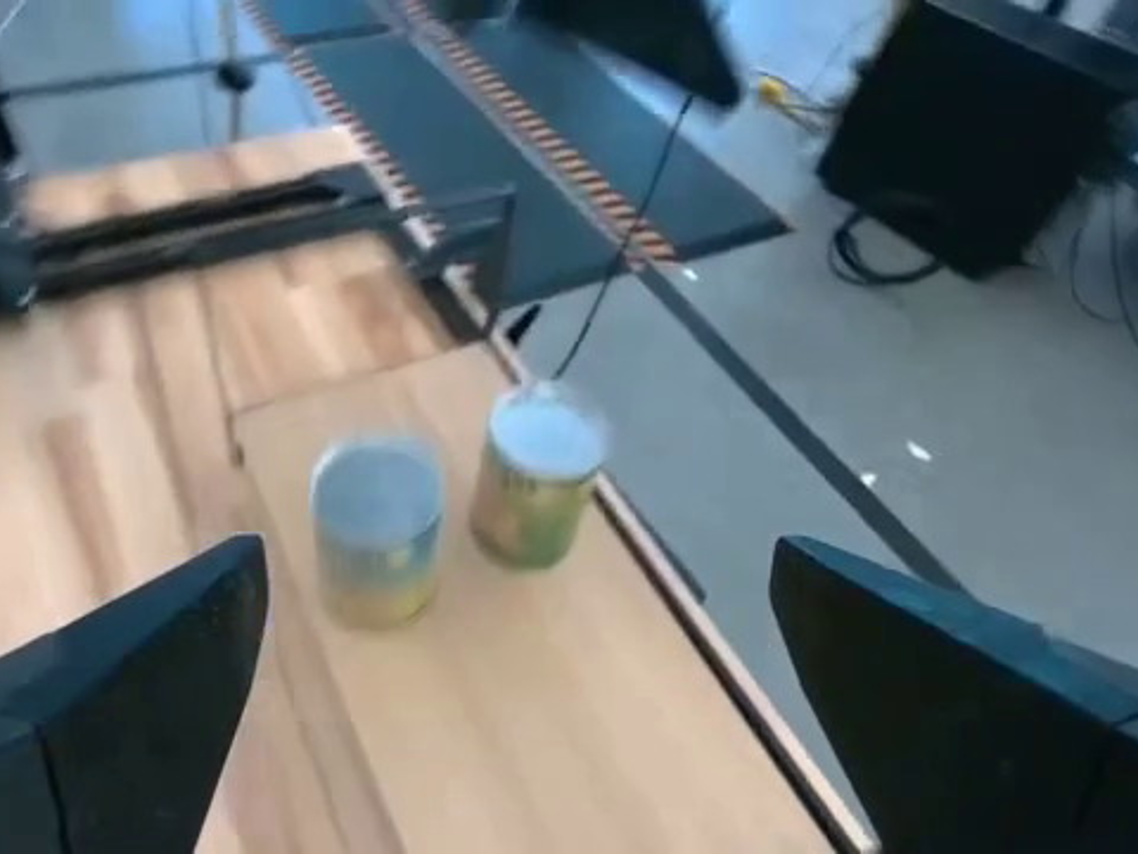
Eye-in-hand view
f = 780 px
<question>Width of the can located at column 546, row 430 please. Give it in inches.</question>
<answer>approx. 2.4 inches</answer>
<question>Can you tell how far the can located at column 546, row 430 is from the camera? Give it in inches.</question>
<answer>approx. 16.7 inches</answer>
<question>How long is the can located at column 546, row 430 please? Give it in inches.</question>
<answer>approx. 4.5 inches</answer>
